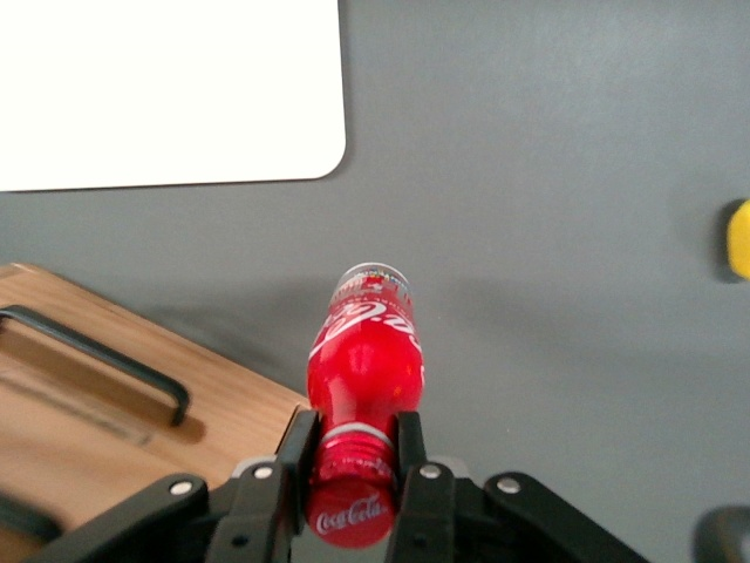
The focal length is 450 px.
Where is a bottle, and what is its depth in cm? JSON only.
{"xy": [366, 368], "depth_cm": 17.4}
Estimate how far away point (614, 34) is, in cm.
40.3
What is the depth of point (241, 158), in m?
0.436
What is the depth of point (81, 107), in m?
0.428
